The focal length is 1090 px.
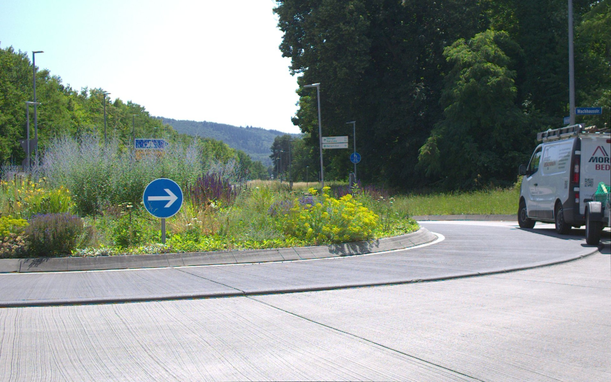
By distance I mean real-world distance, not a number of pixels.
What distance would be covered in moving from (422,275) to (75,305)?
14.8 feet

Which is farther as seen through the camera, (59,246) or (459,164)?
(459,164)

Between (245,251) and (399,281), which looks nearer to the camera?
(399,281)

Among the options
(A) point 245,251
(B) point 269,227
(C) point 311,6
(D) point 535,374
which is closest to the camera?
(D) point 535,374

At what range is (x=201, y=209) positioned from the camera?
17864 mm

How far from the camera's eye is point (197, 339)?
31.4 ft

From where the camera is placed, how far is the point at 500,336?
380 inches

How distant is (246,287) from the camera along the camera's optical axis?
12655 mm

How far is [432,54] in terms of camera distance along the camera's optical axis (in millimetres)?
64654

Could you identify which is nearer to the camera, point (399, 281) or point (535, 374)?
point (535, 374)

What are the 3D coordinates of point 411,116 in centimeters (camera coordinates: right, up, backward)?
(617, 397, -6201)

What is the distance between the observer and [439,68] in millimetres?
63654

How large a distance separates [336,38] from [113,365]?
5297 cm

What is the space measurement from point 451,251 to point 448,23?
45.7 m

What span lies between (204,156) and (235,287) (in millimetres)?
7615

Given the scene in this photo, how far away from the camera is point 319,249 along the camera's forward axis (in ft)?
53.3

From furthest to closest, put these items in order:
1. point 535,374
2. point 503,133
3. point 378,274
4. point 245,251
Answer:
point 503,133, point 245,251, point 378,274, point 535,374

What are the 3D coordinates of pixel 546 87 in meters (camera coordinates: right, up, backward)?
(13.61, 5.54, -61.07)

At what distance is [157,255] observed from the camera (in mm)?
15644

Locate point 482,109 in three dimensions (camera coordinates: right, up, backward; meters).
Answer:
(9.08, 3.93, -55.25)

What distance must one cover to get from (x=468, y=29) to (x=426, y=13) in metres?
3.94

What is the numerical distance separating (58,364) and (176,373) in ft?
3.52

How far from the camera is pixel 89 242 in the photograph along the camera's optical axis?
49.7 ft
